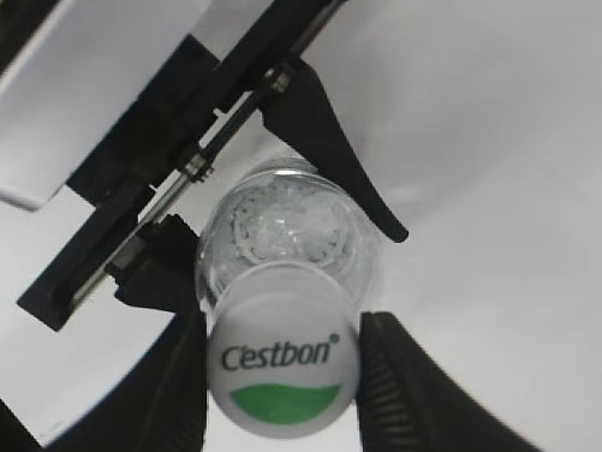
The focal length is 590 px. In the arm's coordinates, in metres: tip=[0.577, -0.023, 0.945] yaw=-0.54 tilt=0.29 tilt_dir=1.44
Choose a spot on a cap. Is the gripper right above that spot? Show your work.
Cap: at (282, 367)
Where the gripper would land: (285, 356)
Gap right in the image ≈ 0.001 m
Gap up in the image ≈ 0.001 m
Image right, in the arm's axes = (cos(yaw), sin(yaw)) = (cos(-0.54), sin(-0.54)) = (0.858, -0.514)
Image up, in the arm's axes = (-sin(yaw), cos(yaw)) = (0.514, 0.858)
Move = gap right · image right + gap up · image up = 0.001 · (0.858, -0.514) + 0.001 · (0.514, 0.858) = (0.001, 0.000) m
New position = tip + move = (0.577, -0.023) + (0.001, 0.000) = (0.578, -0.023) m
Length of the move = √(0.001² + 0.000²) = 0.001 m
Lined up (within 0.02 m)? 0.001 < 0.02, so yes
